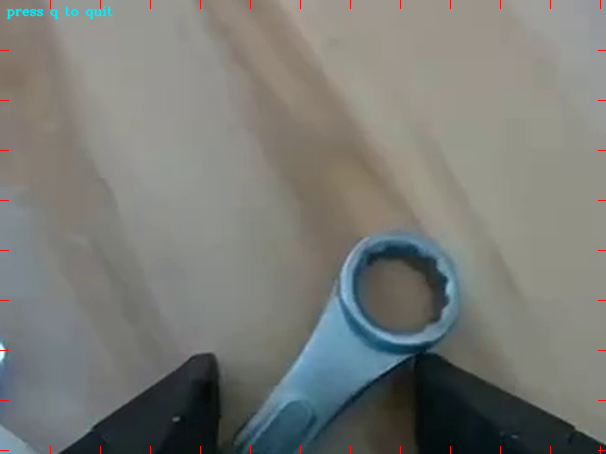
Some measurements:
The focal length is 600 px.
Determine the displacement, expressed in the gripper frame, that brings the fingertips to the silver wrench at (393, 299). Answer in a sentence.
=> Seen from the gripper's frame, the fingertips reach the silver wrench at (393, 299) by moving 1.3 cm to the right, 1.4 cm up and 0.6 cm forward.
